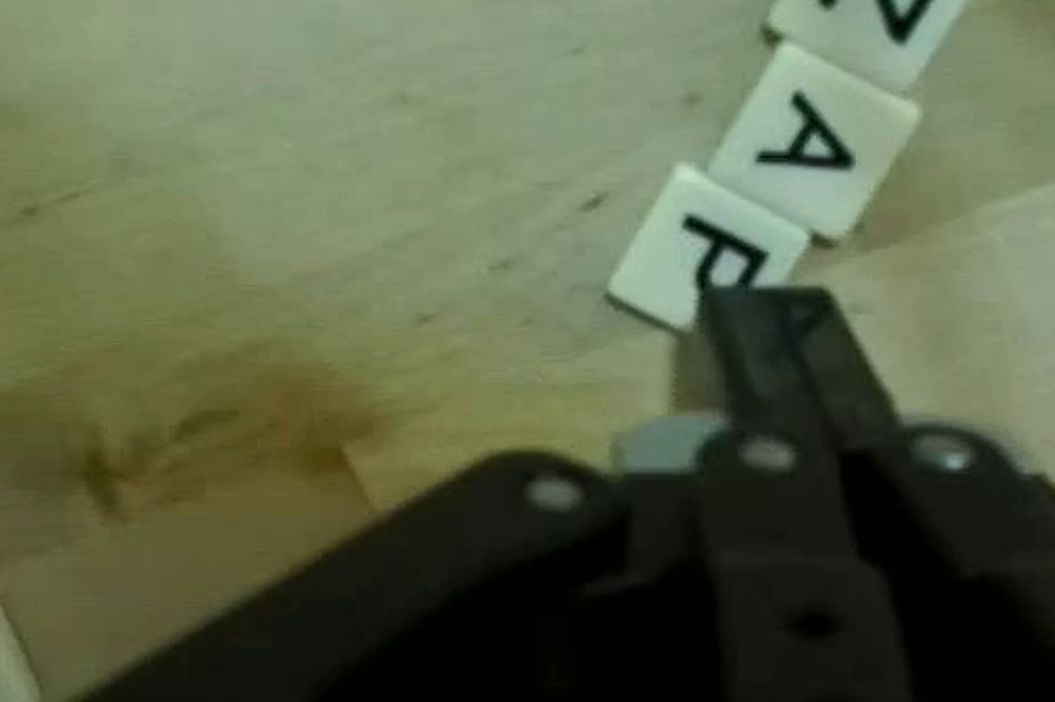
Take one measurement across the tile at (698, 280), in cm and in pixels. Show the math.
Physical size ~ 1.8 cm
Opposite edges: (673, 327), (742, 199)
Size in the image = sqrt((742 - 673)**2 + (327 - 199)**2) = 145 px
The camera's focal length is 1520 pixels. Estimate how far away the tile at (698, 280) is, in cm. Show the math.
Depth = focal length * physical size / size in the image = 1520 * 1.8 / 145 = 18.9 cm
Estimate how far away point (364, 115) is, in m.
0.183
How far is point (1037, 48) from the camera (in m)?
0.177
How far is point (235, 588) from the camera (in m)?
0.208
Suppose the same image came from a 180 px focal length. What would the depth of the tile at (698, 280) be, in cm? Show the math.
Depth = focal length * physical size / size in the image = 180 * 1.8 / 145 = 2.2 cm
